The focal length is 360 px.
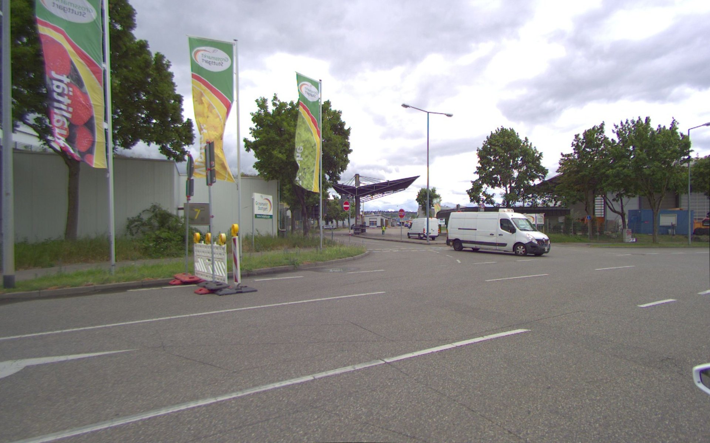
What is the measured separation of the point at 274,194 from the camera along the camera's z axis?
24692mm

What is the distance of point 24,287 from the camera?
816 centimetres

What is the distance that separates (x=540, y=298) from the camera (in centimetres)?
729

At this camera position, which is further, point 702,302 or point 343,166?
point 343,166

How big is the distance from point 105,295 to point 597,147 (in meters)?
48.6

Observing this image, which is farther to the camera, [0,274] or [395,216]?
[395,216]

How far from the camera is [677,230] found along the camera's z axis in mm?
44251

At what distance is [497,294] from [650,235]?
38.9 m

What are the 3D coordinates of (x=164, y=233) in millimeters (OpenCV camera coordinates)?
(-8488, 376, 16002)

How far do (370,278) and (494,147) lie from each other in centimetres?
3977

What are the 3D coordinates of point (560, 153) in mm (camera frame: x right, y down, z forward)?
(23458, -7937, 42116)

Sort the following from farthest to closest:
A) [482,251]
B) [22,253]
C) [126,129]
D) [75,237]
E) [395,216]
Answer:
1. [395,216]
2. [482,251]
3. [126,129]
4. [75,237]
5. [22,253]

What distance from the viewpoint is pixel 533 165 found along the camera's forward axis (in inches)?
1763

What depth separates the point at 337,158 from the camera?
23.4m

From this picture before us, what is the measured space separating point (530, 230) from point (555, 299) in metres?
13.7

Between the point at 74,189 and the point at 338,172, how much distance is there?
15.5 m

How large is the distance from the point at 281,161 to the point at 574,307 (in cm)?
1835

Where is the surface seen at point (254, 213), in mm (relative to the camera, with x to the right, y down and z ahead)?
(-5574, -580, 19711)

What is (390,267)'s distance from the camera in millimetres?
12460

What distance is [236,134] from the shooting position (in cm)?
1325

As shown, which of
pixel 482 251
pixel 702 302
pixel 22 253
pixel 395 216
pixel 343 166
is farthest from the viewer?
pixel 395 216

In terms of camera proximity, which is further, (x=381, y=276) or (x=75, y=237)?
(x=75, y=237)

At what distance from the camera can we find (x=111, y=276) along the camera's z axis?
9380 mm
